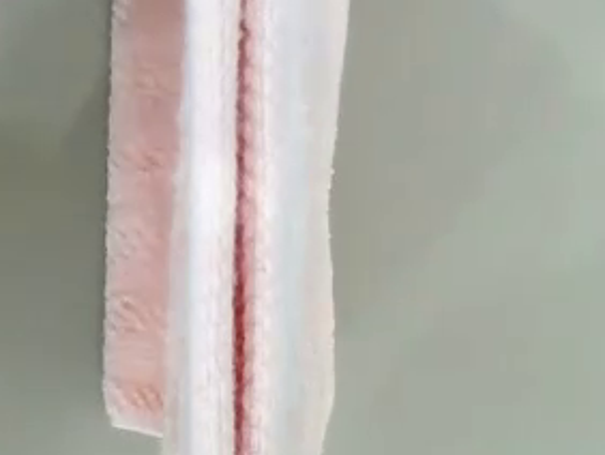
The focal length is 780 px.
Give the depth of pixel (16, 404) relative to the camera.

It's roughly 49.3 cm from the lens.

Where along the depth axis is pixel (584, 316), counting from the camera?

48.4 cm, roughly.

Where along the depth axis is pixel (54, 93), counting from the camera?

It's about 48.8 cm away.

Work out how far pixel (500, 417) is from the camera's viewpoint.

It's about 48.7 cm away.

Looking at this photo, what's the depth of pixel (485, 252)?

I'd estimate 48.5 cm.

Need depth of pixel (16, 106) from the camera.

48.9 cm or so.

If I'm looking through this camera, how far away is pixel (22, 413)?

Around 49.2 cm.

